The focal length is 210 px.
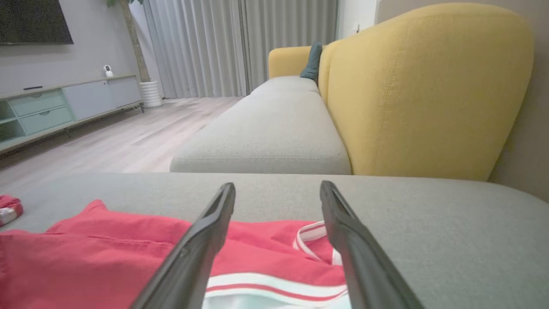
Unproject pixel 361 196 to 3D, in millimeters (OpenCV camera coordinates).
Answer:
(142, 41, 344)

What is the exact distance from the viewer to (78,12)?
224.9 cm

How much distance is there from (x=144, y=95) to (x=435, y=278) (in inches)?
146.51

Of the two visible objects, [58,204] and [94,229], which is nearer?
[94,229]

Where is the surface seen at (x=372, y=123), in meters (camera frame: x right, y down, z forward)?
(0.234, -0.115, 0.503)

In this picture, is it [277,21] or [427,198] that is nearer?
[427,198]

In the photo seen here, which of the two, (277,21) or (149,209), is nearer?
(149,209)

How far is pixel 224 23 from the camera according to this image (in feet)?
10.67

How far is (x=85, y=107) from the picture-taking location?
2.08m

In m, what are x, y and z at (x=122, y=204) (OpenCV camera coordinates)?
(-0.263, 0.056, 0.359)

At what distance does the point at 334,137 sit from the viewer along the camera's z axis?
2.280ft

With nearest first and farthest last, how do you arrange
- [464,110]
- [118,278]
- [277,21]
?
[118,278]
[464,110]
[277,21]

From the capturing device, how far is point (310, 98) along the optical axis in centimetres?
126.9

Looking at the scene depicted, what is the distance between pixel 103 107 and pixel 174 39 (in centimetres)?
190.6

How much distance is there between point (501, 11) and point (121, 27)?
398.7 centimetres

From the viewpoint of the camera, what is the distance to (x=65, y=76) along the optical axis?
2.18 meters

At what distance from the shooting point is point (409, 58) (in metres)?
0.41

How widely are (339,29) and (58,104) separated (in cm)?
328.5

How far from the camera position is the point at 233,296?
6.32 inches

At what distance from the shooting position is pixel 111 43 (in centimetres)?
271.2

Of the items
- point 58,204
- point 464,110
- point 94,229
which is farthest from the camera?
point 464,110

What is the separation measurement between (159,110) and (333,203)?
11.468 feet

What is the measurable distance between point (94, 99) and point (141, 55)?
1.23 metres
